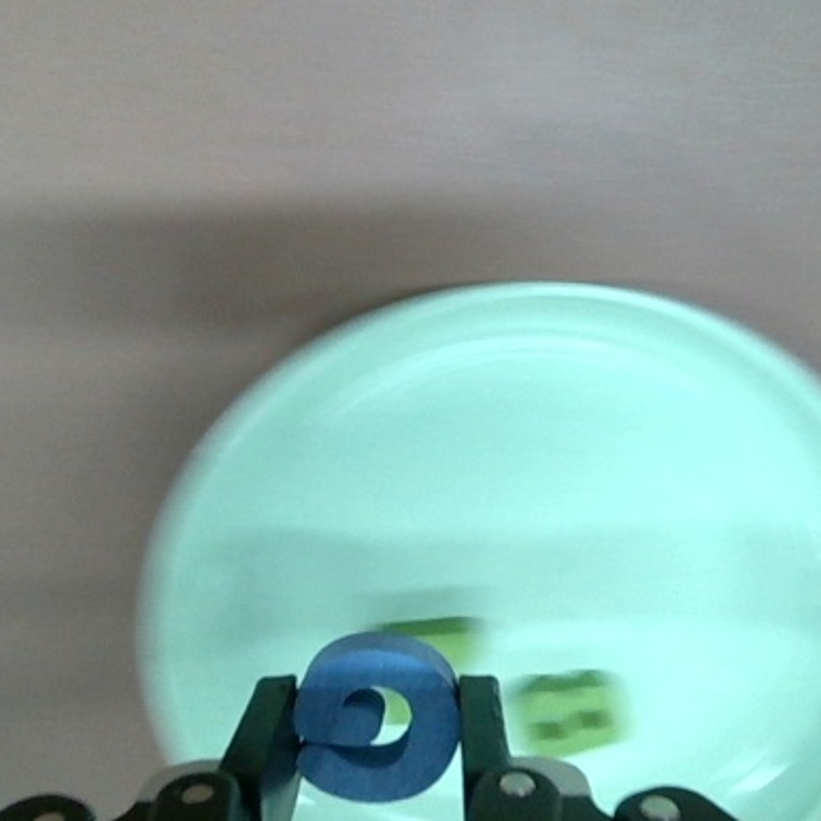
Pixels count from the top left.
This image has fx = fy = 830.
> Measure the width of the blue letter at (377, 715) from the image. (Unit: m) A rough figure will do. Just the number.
0.03
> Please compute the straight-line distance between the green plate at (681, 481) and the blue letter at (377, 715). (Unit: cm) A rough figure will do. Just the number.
12
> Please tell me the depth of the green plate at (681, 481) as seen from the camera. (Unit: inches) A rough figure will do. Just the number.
9
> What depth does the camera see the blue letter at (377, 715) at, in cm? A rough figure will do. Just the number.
15
